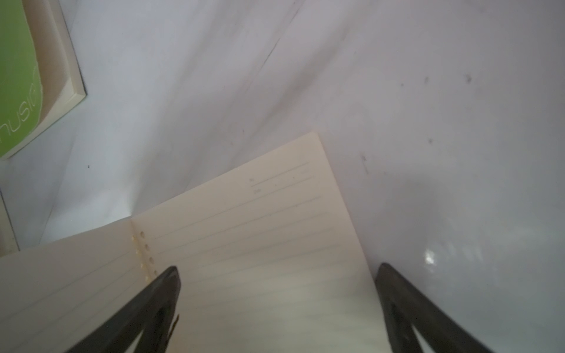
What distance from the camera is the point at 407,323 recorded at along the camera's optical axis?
0.081 m

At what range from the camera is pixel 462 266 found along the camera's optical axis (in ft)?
0.278

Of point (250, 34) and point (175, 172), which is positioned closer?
point (250, 34)

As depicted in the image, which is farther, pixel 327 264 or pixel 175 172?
pixel 175 172

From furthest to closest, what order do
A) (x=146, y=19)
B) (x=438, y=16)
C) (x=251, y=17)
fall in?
(x=146, y=19), (x=251, y=17), (x=438, y=16)

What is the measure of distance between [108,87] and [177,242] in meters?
0.117

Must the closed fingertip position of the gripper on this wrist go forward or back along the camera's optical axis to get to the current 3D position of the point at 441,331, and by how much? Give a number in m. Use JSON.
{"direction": "back", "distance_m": 0.036}

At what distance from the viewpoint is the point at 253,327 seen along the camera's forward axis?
0.392 ft

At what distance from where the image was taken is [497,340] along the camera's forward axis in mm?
84

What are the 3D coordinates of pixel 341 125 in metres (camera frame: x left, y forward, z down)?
(-0.031, 0.096, -0.021)

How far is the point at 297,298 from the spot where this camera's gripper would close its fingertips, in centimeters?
2.3

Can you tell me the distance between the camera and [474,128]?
8.0 cm

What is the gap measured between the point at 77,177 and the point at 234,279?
0.157 metres

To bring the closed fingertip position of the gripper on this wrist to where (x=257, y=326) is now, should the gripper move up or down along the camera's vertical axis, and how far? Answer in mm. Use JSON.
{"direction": "down", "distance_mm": 36}

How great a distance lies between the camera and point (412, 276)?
0.091m

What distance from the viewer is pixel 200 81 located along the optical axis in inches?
4.66

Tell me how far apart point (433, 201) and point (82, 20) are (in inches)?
9.86

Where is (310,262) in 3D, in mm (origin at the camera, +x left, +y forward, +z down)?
(-18, 105, 45)

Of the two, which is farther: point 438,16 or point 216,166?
point 216,166

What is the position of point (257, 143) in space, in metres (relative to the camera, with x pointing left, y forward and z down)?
(0.011, 0.110, -0.014)

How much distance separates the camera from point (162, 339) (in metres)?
0.084

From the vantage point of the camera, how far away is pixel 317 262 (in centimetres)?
10.4

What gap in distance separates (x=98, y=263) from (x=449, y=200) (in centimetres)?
18.2

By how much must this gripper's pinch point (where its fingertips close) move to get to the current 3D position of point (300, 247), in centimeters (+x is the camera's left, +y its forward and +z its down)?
(-1.2, 1.1, -1.3)

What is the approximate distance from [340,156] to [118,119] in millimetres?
155

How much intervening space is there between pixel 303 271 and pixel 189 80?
0.123 m

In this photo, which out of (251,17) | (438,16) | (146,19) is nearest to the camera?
(438,16)
